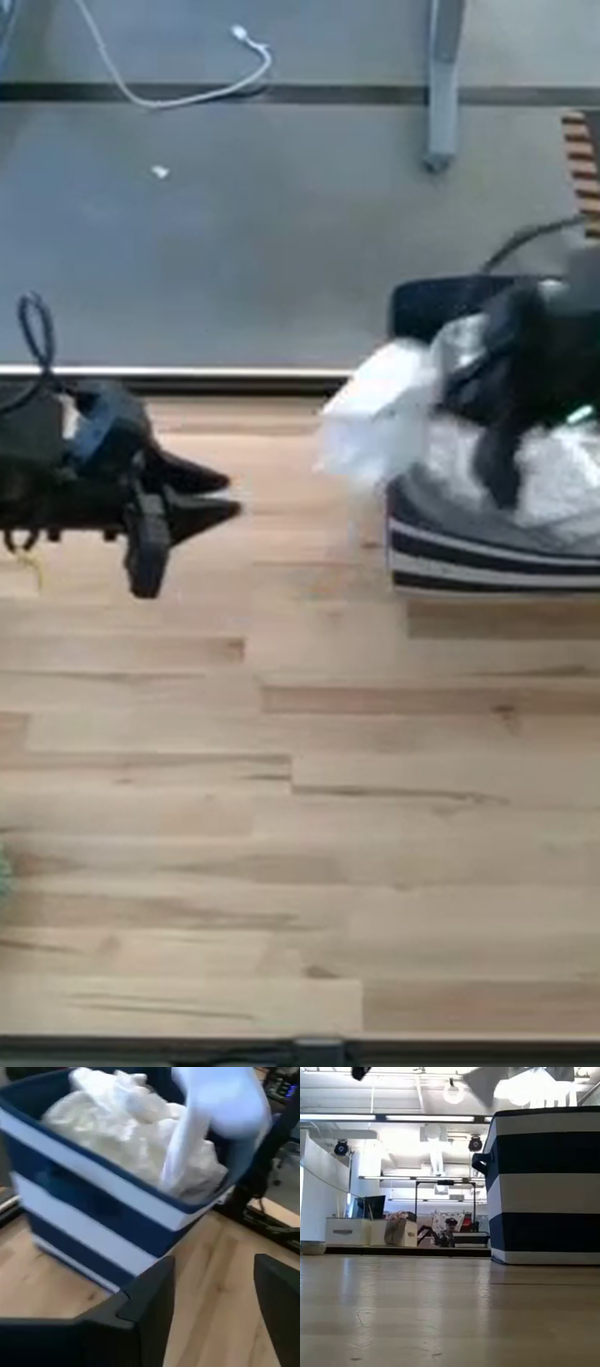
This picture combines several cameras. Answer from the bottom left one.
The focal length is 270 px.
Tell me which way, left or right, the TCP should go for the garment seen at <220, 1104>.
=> Horizontally, the garment seen at <220, 1104> is offset from the gripper to the right.
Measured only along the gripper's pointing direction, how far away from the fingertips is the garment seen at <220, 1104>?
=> The remaining forward travel before the fingers are even with the garment seen at <220, 1104> is 0.222 m.
